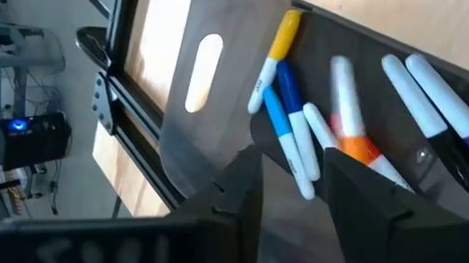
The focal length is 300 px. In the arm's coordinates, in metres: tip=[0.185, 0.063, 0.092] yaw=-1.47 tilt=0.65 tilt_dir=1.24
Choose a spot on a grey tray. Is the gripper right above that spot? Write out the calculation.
Grey tray: at (203, 131)
Spot straight below the gripper: (373, 125)
Error right in the image ≈ -0.171 m
Error up in the image ≈ -0.022 m
Image right, in the arm's axes = (cos(yaw), sin(yaw)) = (cos(-1.47), sin(-1.47)) = (0.101, -0.995)
Image up, in the arm's axes = (-sin(yaw), cos(yaw)) = (0.995, 0.101)
Move = error right * image right + error up * image up = -0.171 * (0.101, -0.995) + (-0.022) * (0.995, 0.101) = (-0.039, 0.168) m
Goal = tip + move = (0.185, 0.063) + (-0.039, 0.168) = (0.146, 0.231) m
Distance to move = sqrt((-0.039)^2 + 0.168^2) = 0.172 m
Lined up (within 0.02 m)? 0.172 >= 0.02, so no
